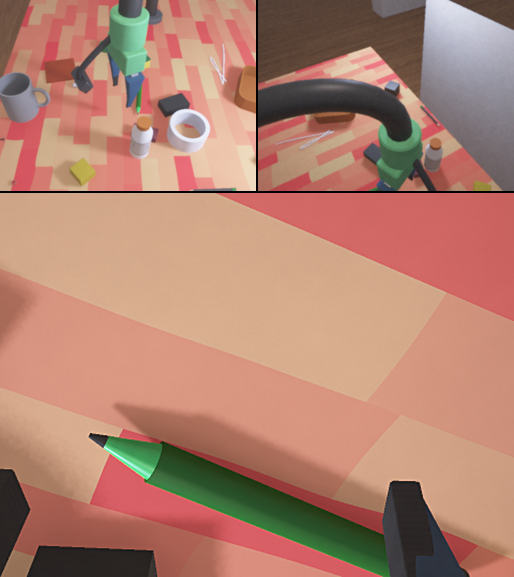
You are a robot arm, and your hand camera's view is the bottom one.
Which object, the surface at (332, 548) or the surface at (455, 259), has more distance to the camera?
surface at (332, 548)
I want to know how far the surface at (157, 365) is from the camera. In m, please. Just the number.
0.158
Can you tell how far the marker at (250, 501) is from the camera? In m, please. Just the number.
0.175
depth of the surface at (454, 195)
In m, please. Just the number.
0.125
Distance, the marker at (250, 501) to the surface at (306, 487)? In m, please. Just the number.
0.022
